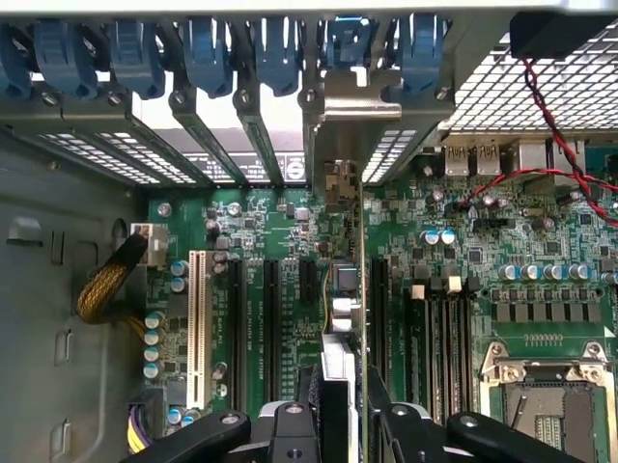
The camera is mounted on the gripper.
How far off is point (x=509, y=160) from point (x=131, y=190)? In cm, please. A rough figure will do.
~22 centimeters
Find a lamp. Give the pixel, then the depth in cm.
not in the image
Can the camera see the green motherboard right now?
yes
